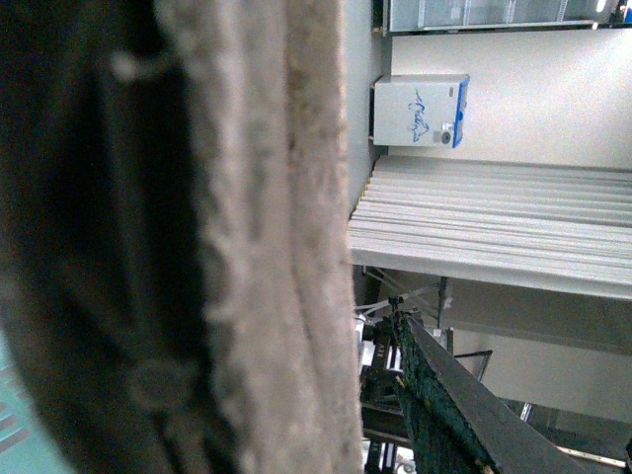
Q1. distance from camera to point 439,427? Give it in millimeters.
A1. Approximately 76 millimeters.

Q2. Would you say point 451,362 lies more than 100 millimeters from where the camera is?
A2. No

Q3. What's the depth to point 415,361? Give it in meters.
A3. About 0.086 meters from the camera.

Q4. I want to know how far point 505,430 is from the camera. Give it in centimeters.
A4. Its depth is about 6.5 centimeters.

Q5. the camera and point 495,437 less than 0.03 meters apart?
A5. No

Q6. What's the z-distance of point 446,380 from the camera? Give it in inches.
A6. Maybe 3.0 inches.

